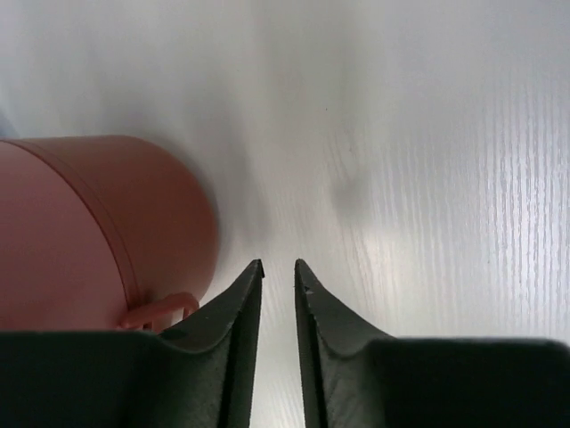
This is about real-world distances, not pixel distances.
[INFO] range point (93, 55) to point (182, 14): 3.1 in
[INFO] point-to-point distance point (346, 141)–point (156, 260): 4.9 in
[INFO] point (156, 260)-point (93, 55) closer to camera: Point (156, 260)
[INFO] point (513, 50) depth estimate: 6.4 in
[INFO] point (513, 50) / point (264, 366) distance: 9.9 in
